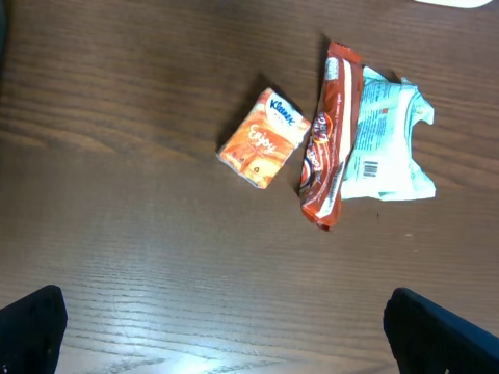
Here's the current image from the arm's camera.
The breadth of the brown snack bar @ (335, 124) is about 38 mm.
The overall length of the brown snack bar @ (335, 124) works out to 162 mm.
